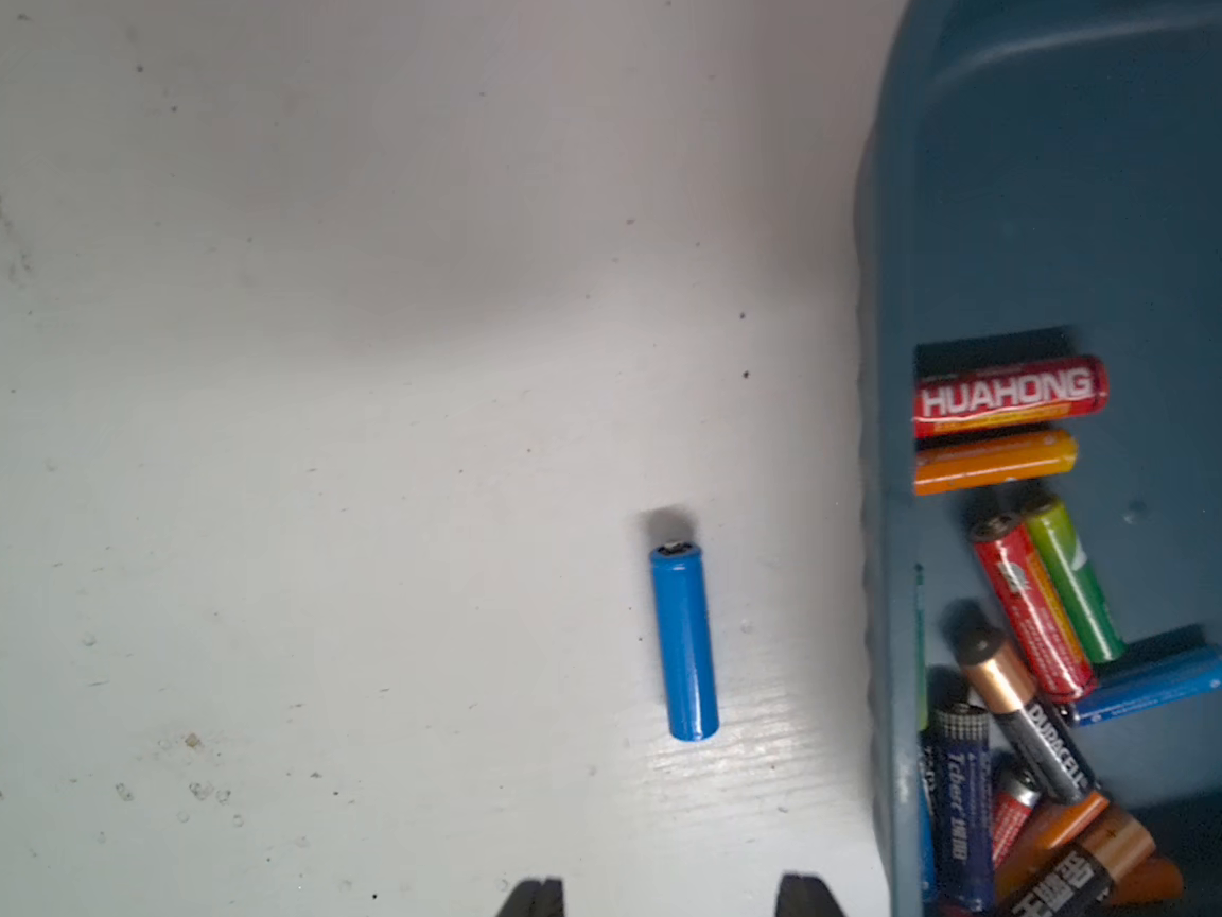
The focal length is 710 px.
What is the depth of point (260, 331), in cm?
17.6
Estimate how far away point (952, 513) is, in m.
0.184
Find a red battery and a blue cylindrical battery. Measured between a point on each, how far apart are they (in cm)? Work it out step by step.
Red battery: pixel (1016, 572), depth: about 17.6 cm
Blue cylindrical battery: pixel (677, 558), depth: about 17.7 cm
Gap across the image: about 8.4 cm
Depth gap = 17.7 - 17.6 = 0.1 cm
Distance = sqrt(gap across the image^2 + depth gap^2) = sqrt(8.4^2 + 0.1^2) = 8.4 cm
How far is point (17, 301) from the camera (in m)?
0.174
